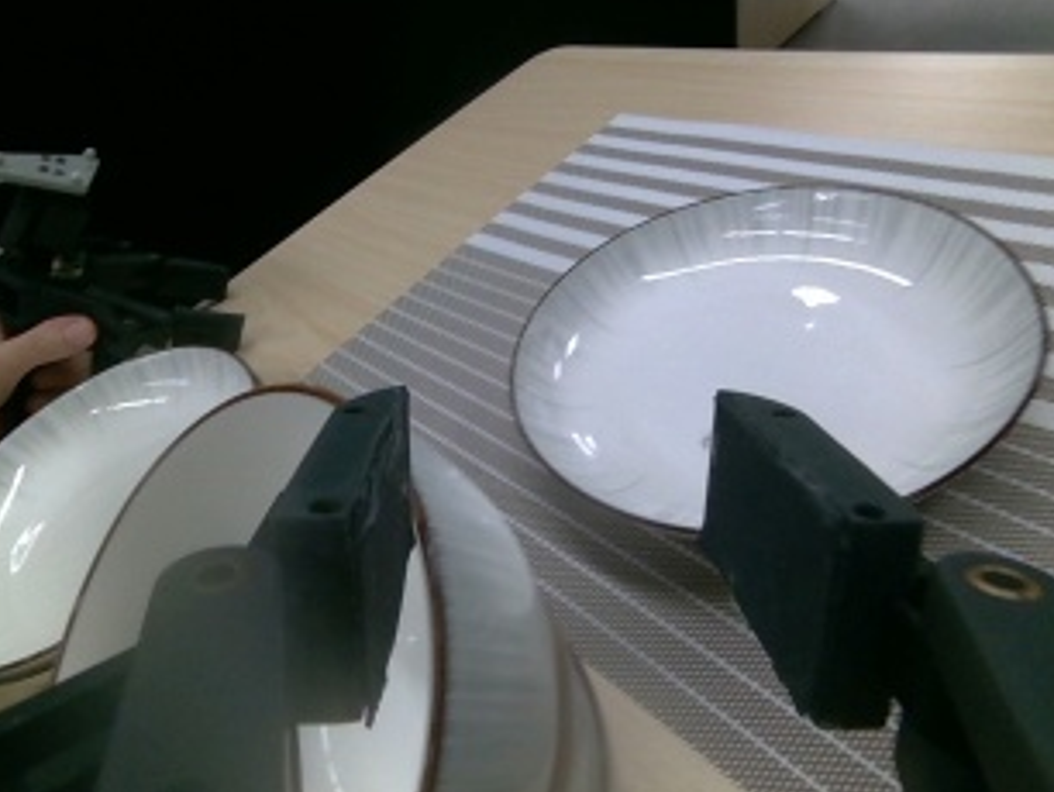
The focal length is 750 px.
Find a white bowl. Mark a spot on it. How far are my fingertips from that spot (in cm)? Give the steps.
Where the fingertips would meet: at (553, 444), depth ≈ 11.2 cm
White bowl: at (821, 297), depth ≈ 30.6 cm
Ahead = object depth − fingertip depth = 30.6 − 11.2 = 19.4 cm
Right of the fingertips ≈ 12.6 cm
Down from the fingertips ≈ -4.9 cm
Distance = √(ahead² + right² + down²) = √(19.4² + 12.6² + (-4.9)²) = 23.6 cm
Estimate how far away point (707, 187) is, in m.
0.403
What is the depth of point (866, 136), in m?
0.387
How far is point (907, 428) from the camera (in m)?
0.250
